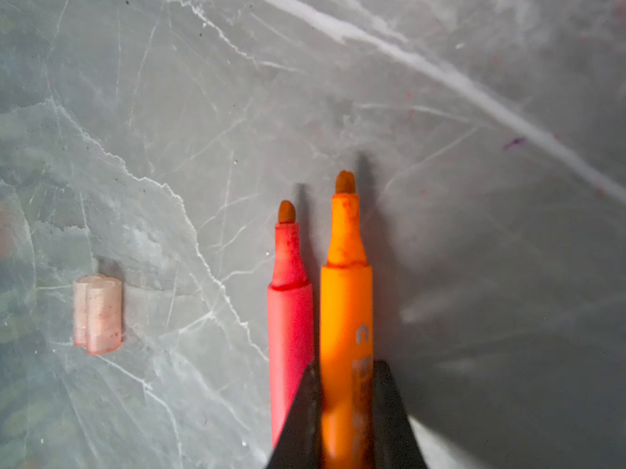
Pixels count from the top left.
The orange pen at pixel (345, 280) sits 3.4 centimetres from the gripper's fingertips.
